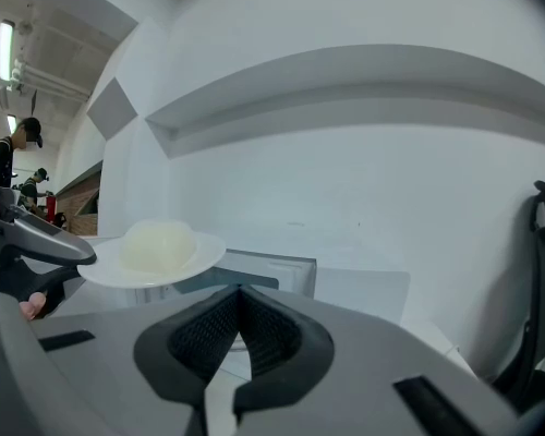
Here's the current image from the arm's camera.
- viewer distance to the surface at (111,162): 21 inches
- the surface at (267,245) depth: 20 inches
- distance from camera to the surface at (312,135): 18 inches
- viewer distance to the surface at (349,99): 17 inches
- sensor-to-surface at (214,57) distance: 15 inches
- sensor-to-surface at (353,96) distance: 17 inches
